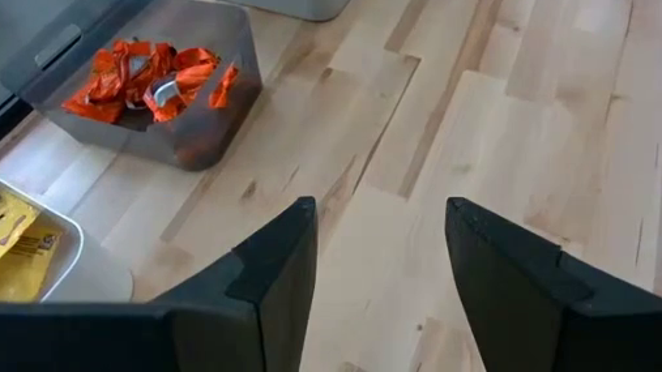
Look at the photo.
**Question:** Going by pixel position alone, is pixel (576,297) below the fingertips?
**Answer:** Yes.

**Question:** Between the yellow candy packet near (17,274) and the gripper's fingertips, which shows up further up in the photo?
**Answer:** In the photo, the gripper's fingertips appear further up.

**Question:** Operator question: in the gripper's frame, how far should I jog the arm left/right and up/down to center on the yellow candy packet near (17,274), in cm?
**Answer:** Move the gripper 26.2 centimetres to the left and 15.1 centimetres down.

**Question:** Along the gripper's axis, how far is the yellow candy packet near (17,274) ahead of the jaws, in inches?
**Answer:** That'd be 6.7 inches.

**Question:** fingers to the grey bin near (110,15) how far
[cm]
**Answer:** About 44.4 centimetres from the grey bin near (110,15).

